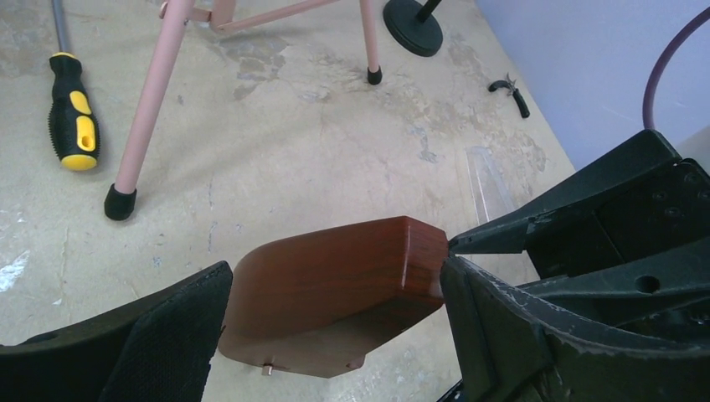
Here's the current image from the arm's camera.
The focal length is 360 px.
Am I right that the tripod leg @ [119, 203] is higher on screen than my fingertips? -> yes
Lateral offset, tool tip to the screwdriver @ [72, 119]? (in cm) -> 21 left
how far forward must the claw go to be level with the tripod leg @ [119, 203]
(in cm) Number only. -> 10
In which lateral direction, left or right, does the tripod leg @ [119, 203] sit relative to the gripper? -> left
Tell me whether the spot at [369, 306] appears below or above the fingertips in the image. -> below
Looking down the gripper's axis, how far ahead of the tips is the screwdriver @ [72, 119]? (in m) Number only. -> 0.14
